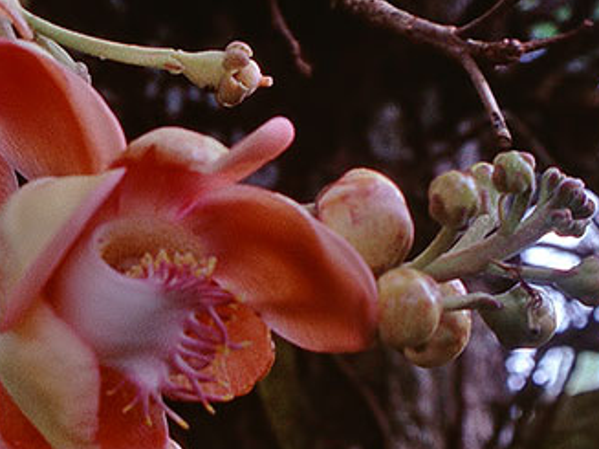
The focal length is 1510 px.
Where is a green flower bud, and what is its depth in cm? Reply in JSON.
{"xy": [369, 217], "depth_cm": 29.9}
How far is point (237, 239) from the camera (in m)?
0.315
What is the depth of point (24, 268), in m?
0.285
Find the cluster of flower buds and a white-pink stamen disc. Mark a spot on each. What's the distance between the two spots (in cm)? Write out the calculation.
Cluster of flower buds: pixel (466, 253), depth ≈ 30.9 cm
White-pink stamen disc: pixel (151, 321), depth ≈ 29.8 cm
Gap across the image ≈ 6.6 cm
Depth gap = 30.9 − 29.8 = 1.1 cm
Straight-line distance = √(gap across the image² + depth gap²) = √(6.6² + 1.1²) = 6.7 cm
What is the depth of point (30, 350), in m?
0.290
